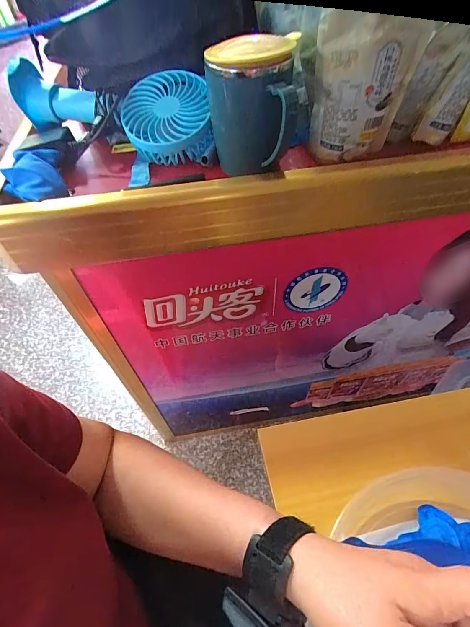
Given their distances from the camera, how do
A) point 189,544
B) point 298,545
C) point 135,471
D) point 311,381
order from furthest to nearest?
point 311,381 > point 135,471 > point 189,544 > point 298,545

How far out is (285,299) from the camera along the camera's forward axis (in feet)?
1.52

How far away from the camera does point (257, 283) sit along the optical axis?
1.413 ft

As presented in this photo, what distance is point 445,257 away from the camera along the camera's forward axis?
0.45 metres

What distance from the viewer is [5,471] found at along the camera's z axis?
19.0 cm

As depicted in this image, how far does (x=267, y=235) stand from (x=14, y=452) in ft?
0.91

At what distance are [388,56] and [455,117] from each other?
115 mm

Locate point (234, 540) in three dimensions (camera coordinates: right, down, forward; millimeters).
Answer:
(0, 172, 248)

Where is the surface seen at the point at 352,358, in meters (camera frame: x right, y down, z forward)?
(0.227, 0.087, 0.632)

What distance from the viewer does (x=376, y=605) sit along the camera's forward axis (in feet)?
0.62

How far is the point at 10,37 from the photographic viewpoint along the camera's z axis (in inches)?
74.23

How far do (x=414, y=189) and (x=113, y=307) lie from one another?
1.794 ft

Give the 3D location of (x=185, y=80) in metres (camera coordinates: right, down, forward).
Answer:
(-0.057, -0.266, 0.375)

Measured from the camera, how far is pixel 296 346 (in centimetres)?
57.9

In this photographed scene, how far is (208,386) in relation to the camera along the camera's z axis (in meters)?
0.64

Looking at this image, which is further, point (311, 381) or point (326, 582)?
point (311, 381)

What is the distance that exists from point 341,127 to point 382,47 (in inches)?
2.58

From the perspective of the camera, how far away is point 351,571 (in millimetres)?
207

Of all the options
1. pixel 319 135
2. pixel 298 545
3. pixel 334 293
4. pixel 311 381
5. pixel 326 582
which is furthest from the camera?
pixel 311 381

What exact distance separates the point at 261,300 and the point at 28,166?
0.988ft

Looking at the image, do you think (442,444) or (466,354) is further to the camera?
(466,354)

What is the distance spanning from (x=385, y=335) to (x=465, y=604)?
1.441 ft

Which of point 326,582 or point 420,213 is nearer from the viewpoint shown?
point 326,582
